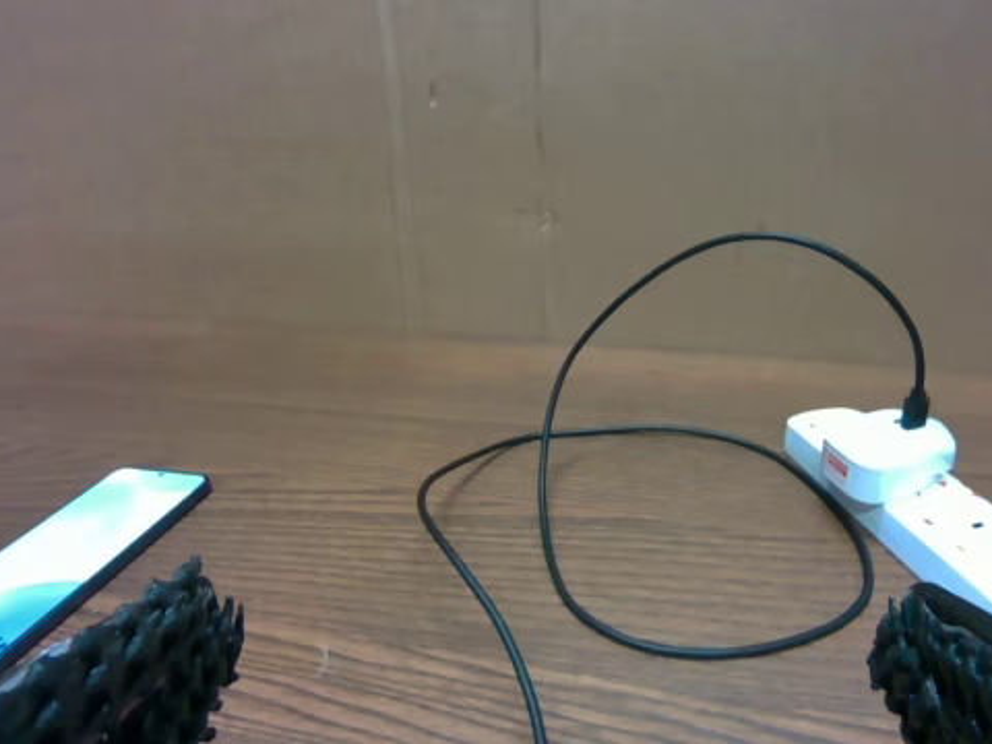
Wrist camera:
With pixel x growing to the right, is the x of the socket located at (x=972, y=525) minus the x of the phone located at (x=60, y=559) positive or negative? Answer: positive
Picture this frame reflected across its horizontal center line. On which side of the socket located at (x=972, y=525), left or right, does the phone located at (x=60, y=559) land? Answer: left
